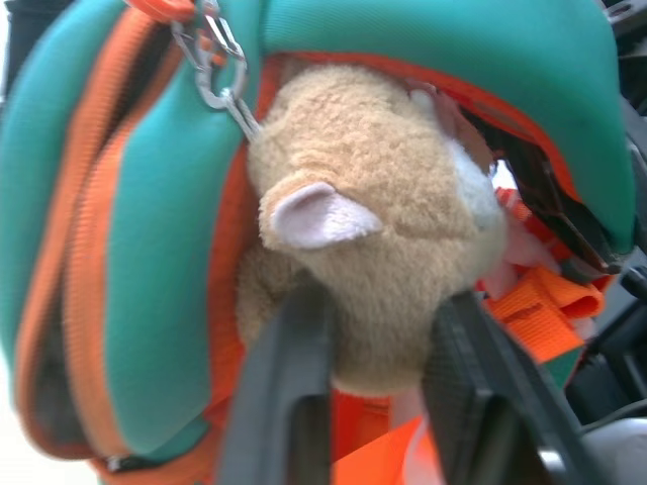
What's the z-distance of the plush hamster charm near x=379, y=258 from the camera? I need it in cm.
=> Around 7.3 cm.
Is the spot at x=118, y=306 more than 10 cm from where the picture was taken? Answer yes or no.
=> No.
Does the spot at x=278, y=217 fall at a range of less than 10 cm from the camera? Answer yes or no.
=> Yes.
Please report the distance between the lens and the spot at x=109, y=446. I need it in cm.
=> Around 8.4 cm.
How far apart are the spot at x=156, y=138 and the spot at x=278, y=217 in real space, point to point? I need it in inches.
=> Around 1.1 in.
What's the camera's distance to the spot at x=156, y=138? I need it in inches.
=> Around 2.9 in.
